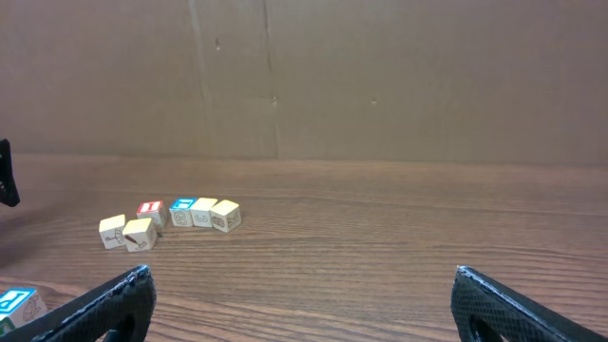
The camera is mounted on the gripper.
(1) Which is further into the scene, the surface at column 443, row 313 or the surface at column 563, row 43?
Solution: The surface at column 563, row 43
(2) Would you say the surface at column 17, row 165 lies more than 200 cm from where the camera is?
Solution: No
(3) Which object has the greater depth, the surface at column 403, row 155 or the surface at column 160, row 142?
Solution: The surface at column 160, row 142
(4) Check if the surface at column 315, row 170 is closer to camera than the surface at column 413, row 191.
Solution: No
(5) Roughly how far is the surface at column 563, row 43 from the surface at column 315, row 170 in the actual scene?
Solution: 44.7 cm
